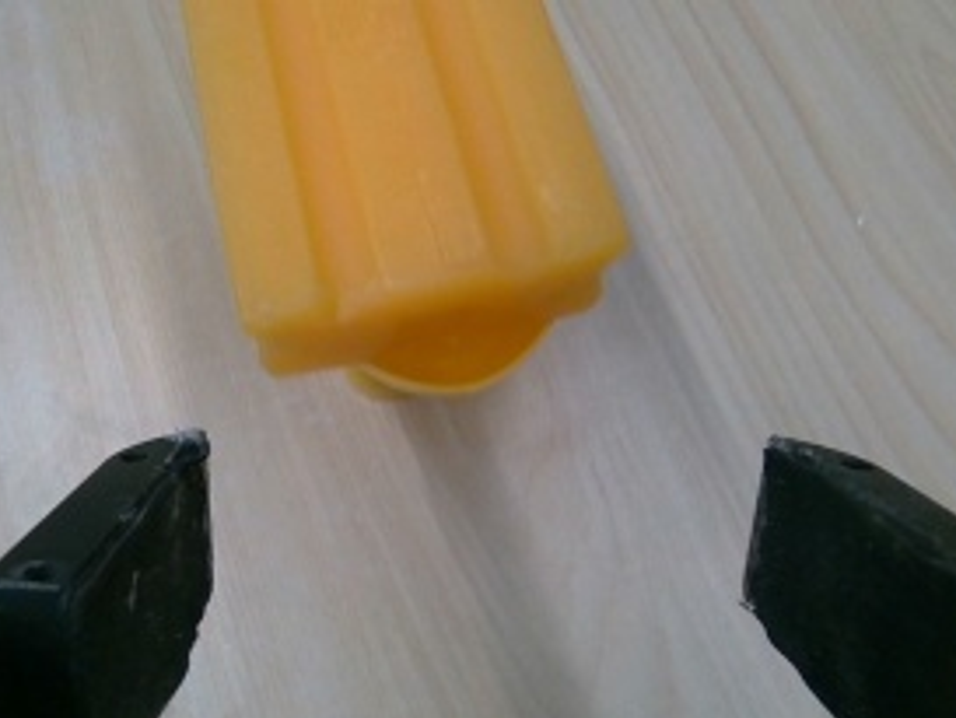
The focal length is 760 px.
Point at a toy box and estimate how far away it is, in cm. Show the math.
Pixel: (407, 173)
Opposite edges: (215, 197), (618, 197)
Span in pixels = 618 - 215 = 403 px
Physical span: about 7.3 cm
Depth = focal length * physical span / span in pixels = 760 * 7.3 / 403 = 13.8 cm
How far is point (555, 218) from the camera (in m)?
0.133
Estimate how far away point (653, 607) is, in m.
0.198
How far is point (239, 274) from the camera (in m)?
0.132
